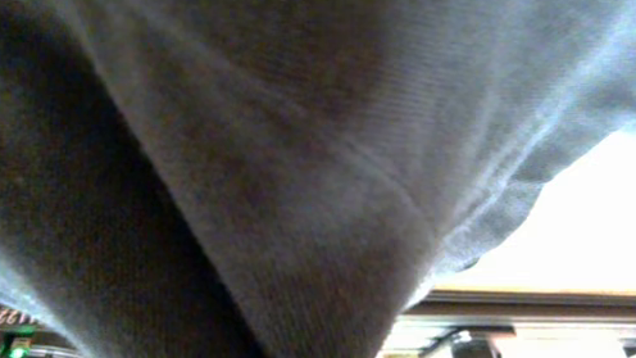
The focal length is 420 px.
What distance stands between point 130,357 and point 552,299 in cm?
27.1

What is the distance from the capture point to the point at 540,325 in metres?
0.271

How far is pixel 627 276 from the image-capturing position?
26.3 centimetres

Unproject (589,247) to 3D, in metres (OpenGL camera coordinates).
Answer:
(0.154, -0.039, -0.235)

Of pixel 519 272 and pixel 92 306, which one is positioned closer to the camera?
pixel 92 306

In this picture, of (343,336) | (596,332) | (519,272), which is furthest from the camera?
(596,332)

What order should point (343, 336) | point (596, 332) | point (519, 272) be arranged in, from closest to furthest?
point (343, 336) → point (519, 272) → point (596, 332)

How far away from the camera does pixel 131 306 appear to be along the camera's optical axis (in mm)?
79

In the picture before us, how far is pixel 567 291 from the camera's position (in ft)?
0.890

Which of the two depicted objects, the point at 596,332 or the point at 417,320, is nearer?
the point at 417,320

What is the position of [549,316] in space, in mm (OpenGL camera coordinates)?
(149, -89, -266)

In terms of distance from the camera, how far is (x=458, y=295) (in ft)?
0.823

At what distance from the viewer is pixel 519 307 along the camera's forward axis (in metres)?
0.264

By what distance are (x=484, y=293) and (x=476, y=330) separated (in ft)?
0.088

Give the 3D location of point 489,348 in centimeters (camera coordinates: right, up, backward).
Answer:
(11.1, -11.0, -26.7)

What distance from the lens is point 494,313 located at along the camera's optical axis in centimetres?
25.7

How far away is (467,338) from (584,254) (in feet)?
0.283

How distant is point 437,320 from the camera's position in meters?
0.250

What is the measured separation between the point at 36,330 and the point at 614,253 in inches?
12.09

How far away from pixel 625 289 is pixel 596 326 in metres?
0.031

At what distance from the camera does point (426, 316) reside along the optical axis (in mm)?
244
